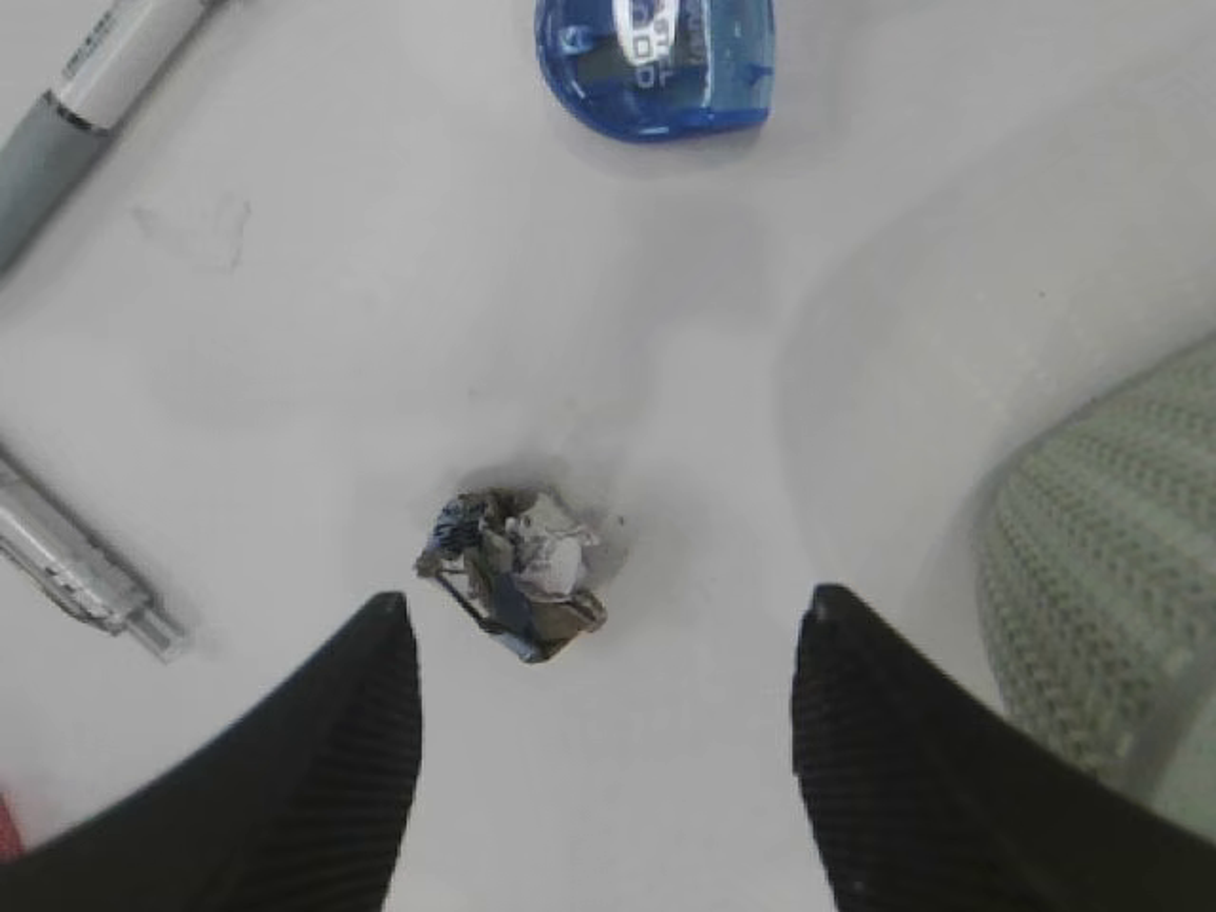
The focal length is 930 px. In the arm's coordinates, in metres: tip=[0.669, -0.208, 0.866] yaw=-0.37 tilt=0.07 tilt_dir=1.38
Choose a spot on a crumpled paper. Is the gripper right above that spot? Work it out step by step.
Crumpled paper: at (517, 572)
Going straight down, the gripper lands at: (600, 416)
Offset right in the picture ≈ -0.016 m
Offset up in the picture ≈ -0.025 m
Picture right, in the arm's axes = (cos(yaw), sin(yaw)) = (cos(-0.37), sin(-0.37)) = (0.932, -0.362)
Picture up, in the arm's axes = (-sin(yaw), cos(yaw)) = (0.362, 0.932)
Move = offset right · picture right + offset up · picture up = -0.016 · (0.932, -0.362) + (-0.025) · (0.362, 0.932) = (-0.024, -0.018) m
New position = tip + move = (0.669, -0.208) + (-0.024, -0.018) = (0.645, -0.226) m
Length of the move = √((-0.024)² + (-0.018)²) = 0.030 m
Lined up (within 0.02 m)? 0.030 ≥ 0.02, so no
